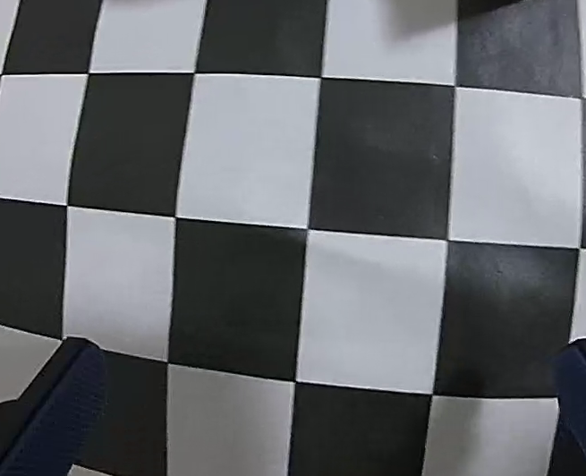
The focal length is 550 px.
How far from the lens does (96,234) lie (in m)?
0.171

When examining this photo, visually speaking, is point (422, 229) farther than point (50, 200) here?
No

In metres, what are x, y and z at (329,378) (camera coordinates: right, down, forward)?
(0.010, 0.041, 0.157)

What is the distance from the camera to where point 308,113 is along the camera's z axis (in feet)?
0.523

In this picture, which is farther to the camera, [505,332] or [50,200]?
[50,200]

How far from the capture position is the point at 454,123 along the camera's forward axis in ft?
0.499

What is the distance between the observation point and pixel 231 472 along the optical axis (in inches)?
6.39

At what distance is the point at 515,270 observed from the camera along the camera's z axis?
149 mm

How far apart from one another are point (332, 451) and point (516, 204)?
0.298 ft

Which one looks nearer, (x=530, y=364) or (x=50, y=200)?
(x=530, y=364)

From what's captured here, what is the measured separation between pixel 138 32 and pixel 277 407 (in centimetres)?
12.8

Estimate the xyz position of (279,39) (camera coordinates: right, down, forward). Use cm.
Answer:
(-0.5, -6.0, 16.1)

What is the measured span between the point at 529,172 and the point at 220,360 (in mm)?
107

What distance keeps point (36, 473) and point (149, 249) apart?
93 mm

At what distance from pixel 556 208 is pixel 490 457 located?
77 mm

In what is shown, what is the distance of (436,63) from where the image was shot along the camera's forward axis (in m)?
0.153

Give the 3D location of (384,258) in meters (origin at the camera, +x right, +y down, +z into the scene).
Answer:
(0.026, 0.006, 0.155)

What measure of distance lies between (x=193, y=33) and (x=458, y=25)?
0.084 metres

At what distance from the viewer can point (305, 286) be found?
0.159 m

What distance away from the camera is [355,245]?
0.514 feet

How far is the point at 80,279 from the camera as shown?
6.75 inches
